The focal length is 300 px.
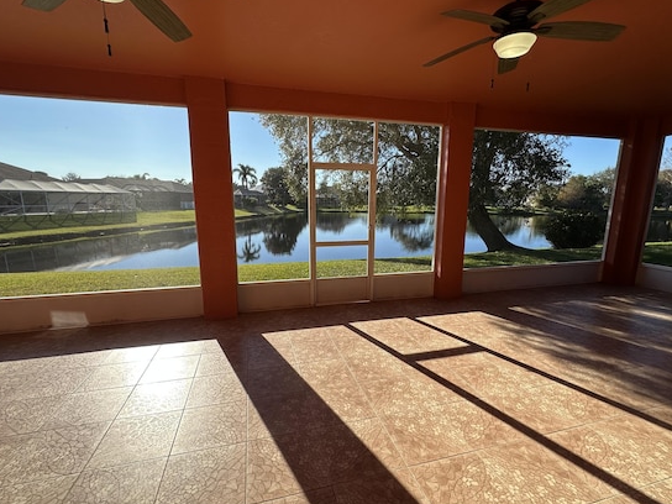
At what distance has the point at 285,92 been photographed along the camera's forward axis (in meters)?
3.69

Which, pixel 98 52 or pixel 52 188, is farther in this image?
pixel 52 188

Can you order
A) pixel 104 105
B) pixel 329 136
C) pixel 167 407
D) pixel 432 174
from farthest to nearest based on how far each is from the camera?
pixel 432 174
pixel 329 136
pixel 104 105
pixel 167 407

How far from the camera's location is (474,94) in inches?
155

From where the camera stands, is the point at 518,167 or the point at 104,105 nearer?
the point at 104,105

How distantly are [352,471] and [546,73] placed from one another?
408 centimetres

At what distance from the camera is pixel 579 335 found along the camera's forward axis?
10.6ft

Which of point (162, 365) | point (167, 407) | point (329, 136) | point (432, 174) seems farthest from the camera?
point (432, 174)

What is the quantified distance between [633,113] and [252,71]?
5.75 m

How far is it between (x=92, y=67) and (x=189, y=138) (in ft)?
3.48

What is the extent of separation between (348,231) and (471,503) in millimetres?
3389

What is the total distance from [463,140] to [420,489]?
422 cm

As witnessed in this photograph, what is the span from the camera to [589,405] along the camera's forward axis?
2071mm

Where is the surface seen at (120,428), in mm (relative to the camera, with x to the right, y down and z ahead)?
(-1374, 1129, 1882)

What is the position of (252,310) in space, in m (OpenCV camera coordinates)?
(-1.12, 0.80, 4.00)

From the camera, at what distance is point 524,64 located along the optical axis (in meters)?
3.01

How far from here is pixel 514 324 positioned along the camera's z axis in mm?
3542

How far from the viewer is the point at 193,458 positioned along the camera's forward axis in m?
1.65

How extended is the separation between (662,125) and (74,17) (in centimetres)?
771

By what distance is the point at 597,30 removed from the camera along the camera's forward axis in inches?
76.5

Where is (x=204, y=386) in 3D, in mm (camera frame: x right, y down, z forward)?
(-1031, 1059, 2322)

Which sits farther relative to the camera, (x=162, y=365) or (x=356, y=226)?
(x=356, y=226)

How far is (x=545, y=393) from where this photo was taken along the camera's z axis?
87.1 inches
